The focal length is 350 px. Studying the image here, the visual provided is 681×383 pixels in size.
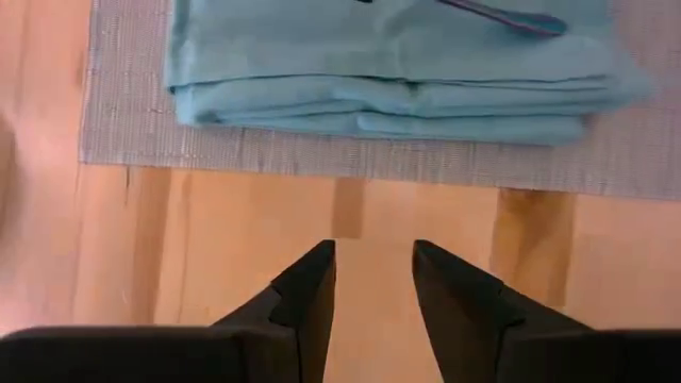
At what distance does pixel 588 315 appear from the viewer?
0.210 metres

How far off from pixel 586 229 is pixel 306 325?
0.215 meters

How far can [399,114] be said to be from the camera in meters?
0.193

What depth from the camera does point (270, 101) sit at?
0.599 ft

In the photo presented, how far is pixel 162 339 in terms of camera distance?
3.5 cm

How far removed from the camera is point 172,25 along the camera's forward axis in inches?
7.39

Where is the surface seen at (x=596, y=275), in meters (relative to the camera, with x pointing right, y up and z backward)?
(0.156, -0.049, -0.210)

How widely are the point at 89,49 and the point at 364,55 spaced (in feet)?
0.523

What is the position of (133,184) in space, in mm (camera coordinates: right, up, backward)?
(-122, 6, -199)

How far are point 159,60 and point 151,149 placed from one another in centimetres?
5.3

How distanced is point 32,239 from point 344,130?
0.623ft

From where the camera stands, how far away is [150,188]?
0.653 feet

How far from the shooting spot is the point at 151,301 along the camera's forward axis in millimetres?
198

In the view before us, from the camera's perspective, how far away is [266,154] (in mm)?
201

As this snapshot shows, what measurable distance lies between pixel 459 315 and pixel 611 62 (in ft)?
0.668

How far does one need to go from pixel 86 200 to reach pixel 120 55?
8.6 cm

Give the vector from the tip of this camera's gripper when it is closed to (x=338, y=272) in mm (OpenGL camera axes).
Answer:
(-13, -27, -94)

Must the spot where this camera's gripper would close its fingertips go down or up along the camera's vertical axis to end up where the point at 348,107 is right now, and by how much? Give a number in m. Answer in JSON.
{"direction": "up", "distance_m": 0.067}

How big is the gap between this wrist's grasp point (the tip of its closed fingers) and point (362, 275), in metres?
0.098

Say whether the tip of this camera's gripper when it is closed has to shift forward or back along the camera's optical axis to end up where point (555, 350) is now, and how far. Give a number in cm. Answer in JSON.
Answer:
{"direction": "back", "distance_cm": 6.4}

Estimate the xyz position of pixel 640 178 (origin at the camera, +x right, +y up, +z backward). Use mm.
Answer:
(185, 11, -212)

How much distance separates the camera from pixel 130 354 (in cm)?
3.6
